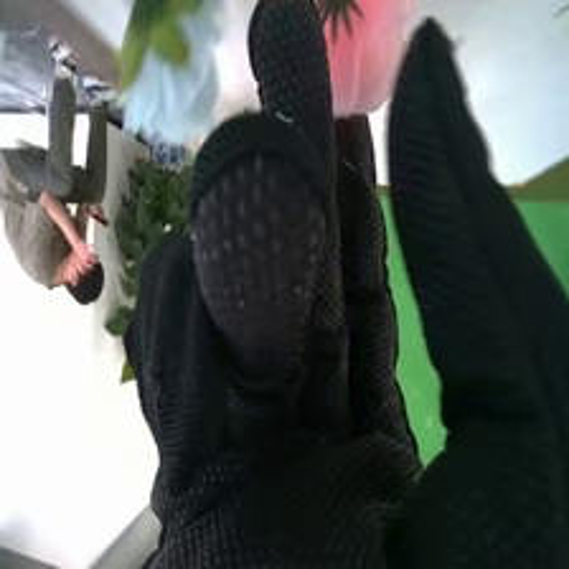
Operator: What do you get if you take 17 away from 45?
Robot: Taking 17 away from 45 leaves 28.
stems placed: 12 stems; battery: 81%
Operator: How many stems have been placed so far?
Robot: 12 stems have been placed so far.
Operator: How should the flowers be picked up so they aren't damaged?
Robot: Hold them gently by the stem and avoid squeezing the petals.
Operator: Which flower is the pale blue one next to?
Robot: The pale blue flower is next to a pink one.
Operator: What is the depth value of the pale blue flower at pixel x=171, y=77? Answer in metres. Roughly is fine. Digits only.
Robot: 0.1
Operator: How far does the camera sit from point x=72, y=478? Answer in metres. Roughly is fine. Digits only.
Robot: 2.5
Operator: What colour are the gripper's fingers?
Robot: Black
